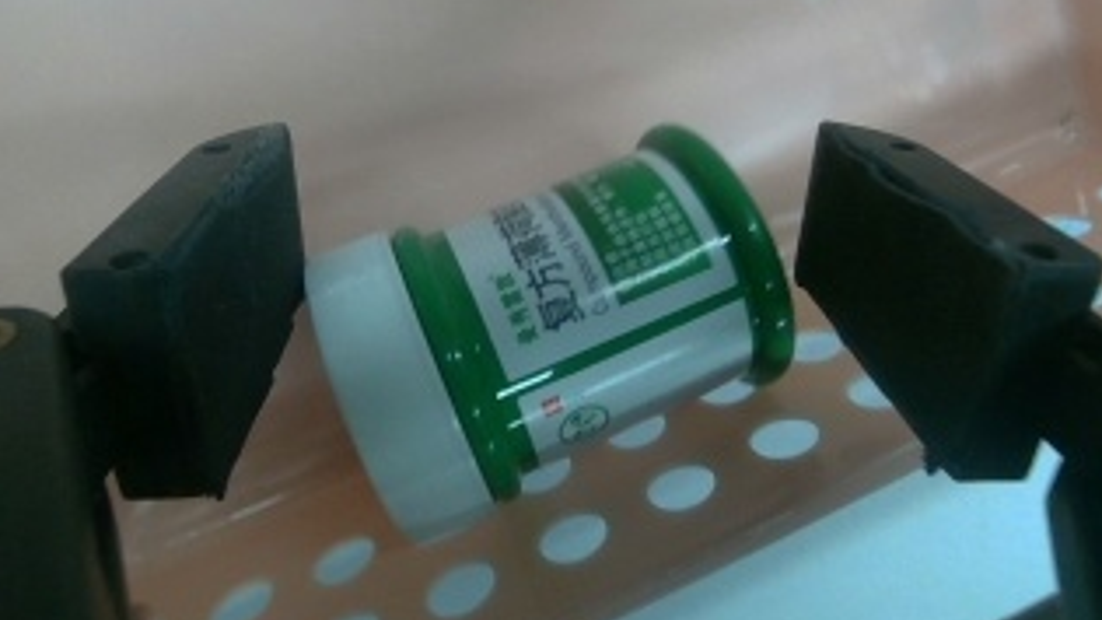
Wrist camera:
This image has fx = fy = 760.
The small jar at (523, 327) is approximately 3 cm in width.
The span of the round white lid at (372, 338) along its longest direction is 4 cm.
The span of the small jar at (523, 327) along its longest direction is 5 cm.
